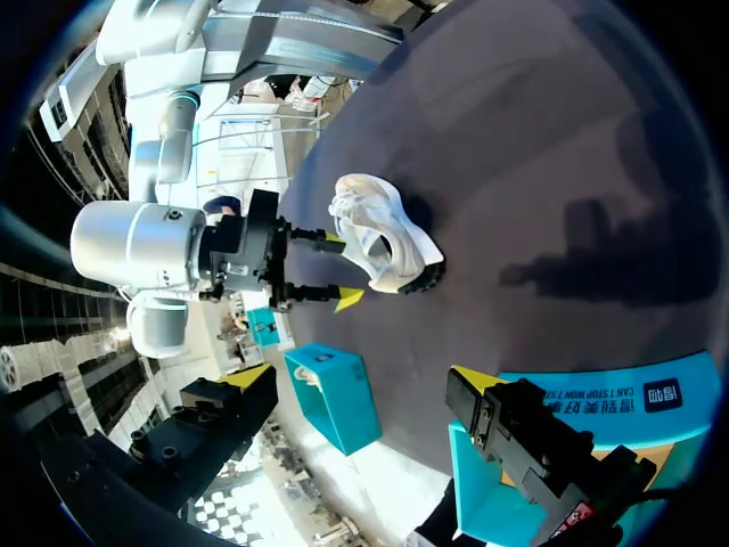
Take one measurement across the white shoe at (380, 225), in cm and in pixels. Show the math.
Real size ≈ 13.3 cm
Opposite edges: (342, 253), (404, 210)
Size in the image = √((404 − 342)² + (253 − 210)²) = 75 px
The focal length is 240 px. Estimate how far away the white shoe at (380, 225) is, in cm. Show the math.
Distance from the camera = focal length × real size / size in the image = 240 × 13.3 / 75 = 42.6 cm
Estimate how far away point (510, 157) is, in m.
0.244
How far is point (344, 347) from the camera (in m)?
0.722
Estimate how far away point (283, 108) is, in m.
2.698
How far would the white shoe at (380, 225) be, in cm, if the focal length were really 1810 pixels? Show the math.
Distance from the camera = focal length × real size / size in the image = 1810 × 13.3 / 75 = 321.0 cm
